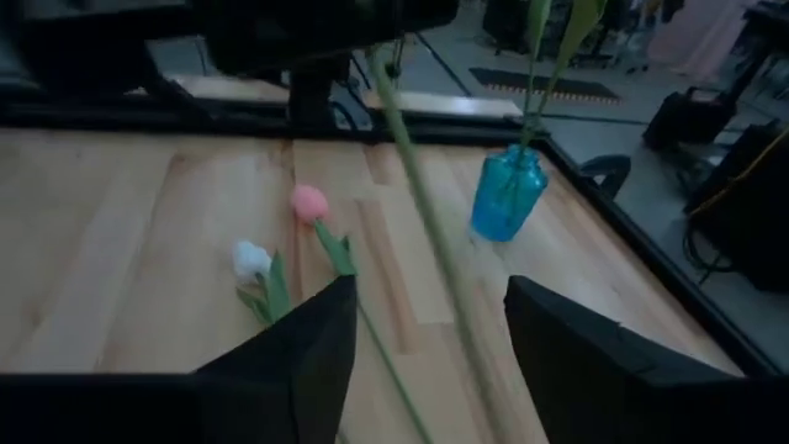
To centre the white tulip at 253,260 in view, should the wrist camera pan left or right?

left

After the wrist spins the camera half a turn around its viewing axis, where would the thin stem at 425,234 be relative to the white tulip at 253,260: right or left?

left

